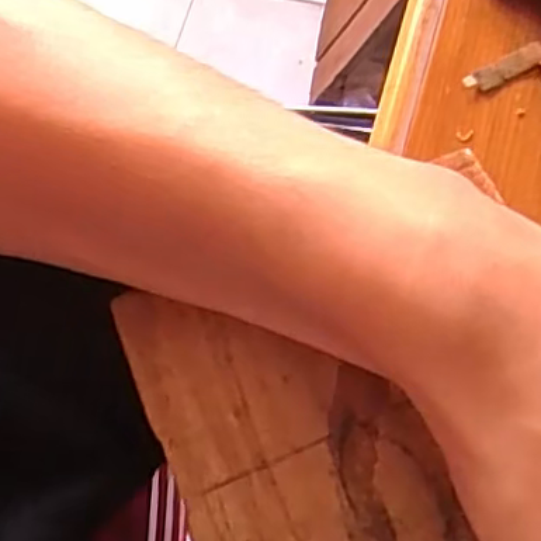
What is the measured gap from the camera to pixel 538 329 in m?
0.157

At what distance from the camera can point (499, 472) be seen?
15.9 centimetres

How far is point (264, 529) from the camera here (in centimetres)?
20.7

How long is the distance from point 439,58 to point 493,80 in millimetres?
21

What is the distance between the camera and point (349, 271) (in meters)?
0.165

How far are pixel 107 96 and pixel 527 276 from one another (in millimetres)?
101

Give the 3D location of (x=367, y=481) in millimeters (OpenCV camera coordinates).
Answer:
(24, 52, 208)

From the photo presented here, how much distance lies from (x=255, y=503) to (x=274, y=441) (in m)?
0.016

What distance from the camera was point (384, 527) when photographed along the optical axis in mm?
204

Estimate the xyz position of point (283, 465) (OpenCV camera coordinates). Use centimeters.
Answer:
(0.3, 4.9, 21.1)

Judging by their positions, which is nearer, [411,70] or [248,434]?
[248,434]

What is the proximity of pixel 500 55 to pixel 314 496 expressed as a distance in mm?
167

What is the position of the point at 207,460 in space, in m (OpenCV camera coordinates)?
(-0.016, 0.048, 0.213)

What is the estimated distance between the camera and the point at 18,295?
35.0cm

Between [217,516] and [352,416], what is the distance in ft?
0.136

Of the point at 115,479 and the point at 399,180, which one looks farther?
the point at 115,479

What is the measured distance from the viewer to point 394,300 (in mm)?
162

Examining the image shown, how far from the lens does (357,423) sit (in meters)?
0.213

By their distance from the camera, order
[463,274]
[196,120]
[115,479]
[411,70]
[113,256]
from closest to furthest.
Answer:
[463,274] → [196,120] → [113,256] → [411,70] → [115,479]

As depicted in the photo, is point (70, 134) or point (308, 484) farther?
point (308, 484)

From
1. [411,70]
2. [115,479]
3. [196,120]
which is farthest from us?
[115,479]

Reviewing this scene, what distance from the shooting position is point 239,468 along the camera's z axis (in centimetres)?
21.2

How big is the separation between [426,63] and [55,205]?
0.501ft
